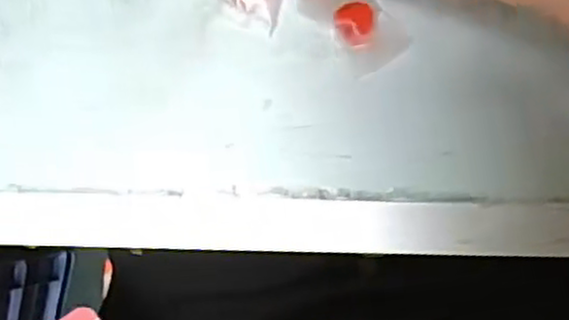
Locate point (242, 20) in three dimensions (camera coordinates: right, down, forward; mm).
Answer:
(-20, -67, 346)

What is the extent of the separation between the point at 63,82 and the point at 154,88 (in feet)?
0.147

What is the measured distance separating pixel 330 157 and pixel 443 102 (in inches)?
2.36

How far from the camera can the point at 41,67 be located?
1.156 ft

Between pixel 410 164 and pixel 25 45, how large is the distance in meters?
0.198

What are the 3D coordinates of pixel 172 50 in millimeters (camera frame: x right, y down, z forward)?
(-55, -54, 350)

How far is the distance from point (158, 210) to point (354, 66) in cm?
11.6

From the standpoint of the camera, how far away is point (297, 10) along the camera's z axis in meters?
0.345

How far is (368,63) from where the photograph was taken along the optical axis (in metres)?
0.345

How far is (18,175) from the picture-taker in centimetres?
34.9

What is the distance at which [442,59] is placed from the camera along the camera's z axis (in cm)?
34.0

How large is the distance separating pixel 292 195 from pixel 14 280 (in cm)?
58.3

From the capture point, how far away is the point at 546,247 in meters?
0.350

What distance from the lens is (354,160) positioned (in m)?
0.347

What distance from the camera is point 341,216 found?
0.342m

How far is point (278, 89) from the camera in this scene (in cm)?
34.9

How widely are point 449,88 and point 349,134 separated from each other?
5.3 centimetres

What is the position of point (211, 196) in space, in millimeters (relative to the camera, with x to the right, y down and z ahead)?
(-35, 17, 342)
